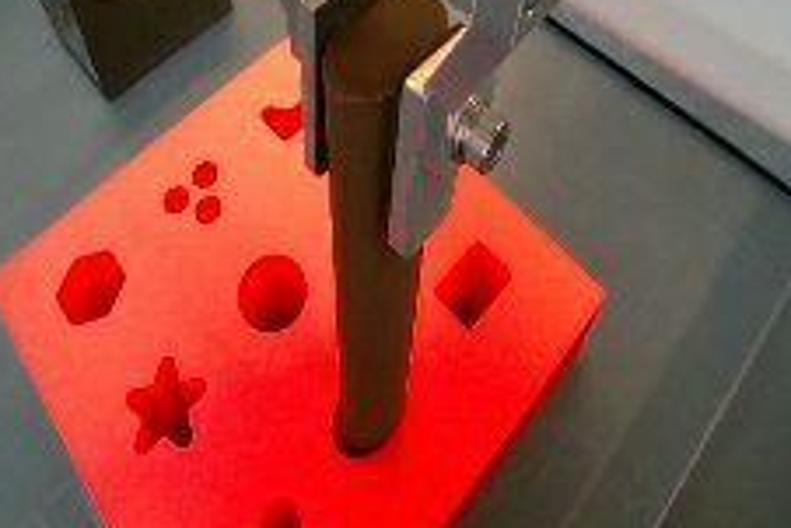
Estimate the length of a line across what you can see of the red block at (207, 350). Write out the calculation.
True size ≈ 23.6 cm
Opposite edges: (47, 234), (449, 526)
Apparent size = √((449 − 47)² + (526 − 234)²) = 497 px
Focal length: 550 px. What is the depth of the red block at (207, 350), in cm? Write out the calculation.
Distance = focal length × true size ÷ apparent size = 550 × 23.6 ÷ 497 = 26.1 cm
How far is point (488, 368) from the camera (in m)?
0.25
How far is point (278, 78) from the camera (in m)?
0.34
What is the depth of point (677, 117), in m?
0.38
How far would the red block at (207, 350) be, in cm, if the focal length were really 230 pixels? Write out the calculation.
Distance = focal length × true size ÷ apparent size = 230 × 23.6 ÷ 497 = 10.9 cm
